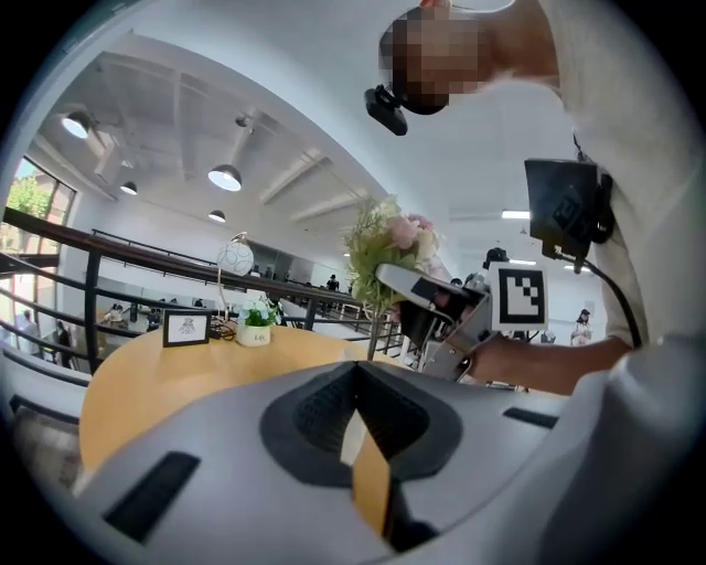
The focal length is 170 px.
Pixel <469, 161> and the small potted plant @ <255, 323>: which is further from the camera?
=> pixel <469, 161>
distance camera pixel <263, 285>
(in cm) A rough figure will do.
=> 81 cm
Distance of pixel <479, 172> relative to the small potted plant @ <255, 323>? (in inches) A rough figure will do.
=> 122 in
